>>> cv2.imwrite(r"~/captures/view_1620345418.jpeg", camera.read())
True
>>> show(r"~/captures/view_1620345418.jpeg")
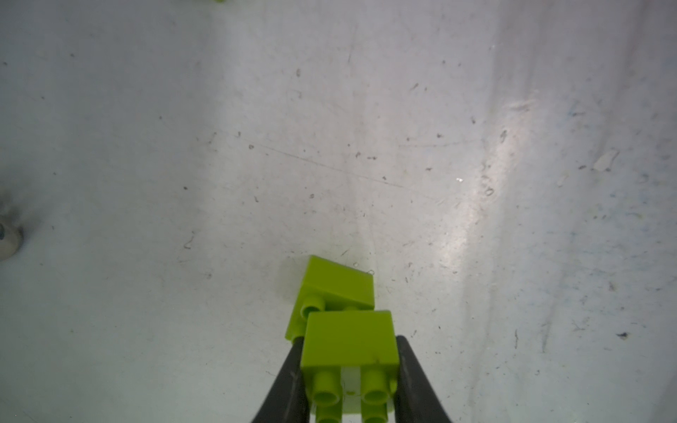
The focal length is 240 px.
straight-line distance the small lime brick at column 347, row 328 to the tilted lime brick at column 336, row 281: 2.0 cm
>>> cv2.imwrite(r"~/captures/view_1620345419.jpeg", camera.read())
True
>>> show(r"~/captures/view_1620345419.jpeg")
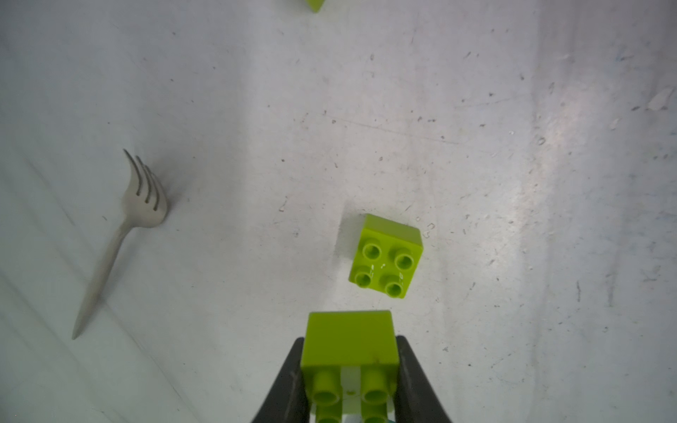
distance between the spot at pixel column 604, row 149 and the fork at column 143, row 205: 23.3 cm
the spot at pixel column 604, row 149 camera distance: 10.0 cm
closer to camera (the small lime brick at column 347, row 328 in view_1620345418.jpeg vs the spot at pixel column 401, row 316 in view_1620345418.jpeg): the small lime brick at column 347, row 328 in view_1620345418.jpeg
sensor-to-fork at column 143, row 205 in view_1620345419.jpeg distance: 13.9 cm
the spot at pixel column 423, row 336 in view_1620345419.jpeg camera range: 15.0 cm
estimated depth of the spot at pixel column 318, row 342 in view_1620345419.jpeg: 7.5 cm
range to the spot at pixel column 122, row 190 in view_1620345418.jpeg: 9.3 cm
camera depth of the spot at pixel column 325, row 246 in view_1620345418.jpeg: 10.2 cm
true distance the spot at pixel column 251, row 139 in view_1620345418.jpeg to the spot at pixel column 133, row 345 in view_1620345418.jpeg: 12.9 cm
